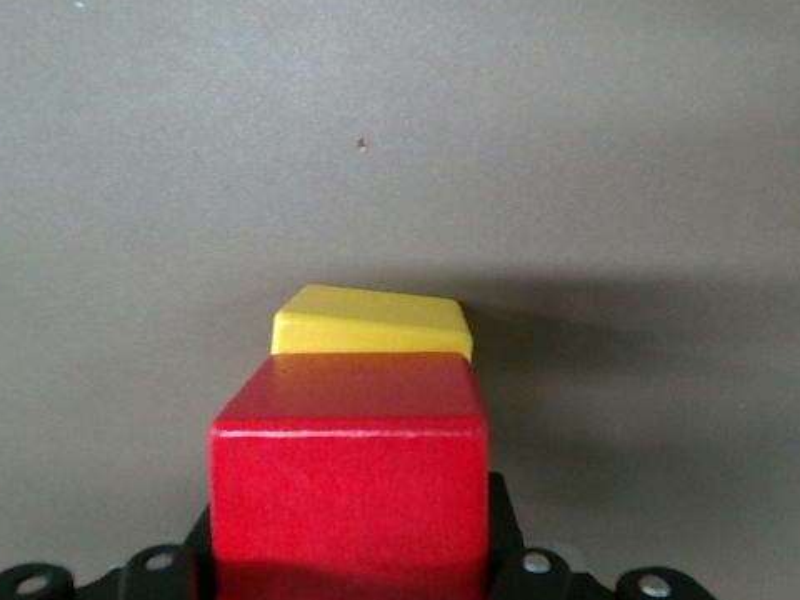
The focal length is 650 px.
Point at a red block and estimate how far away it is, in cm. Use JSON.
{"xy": [350, 462], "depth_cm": 11.3}
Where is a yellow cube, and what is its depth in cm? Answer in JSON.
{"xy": [327, 319], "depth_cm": 16.3}
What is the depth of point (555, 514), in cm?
21.4
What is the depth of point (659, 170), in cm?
19.7
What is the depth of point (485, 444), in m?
0.12
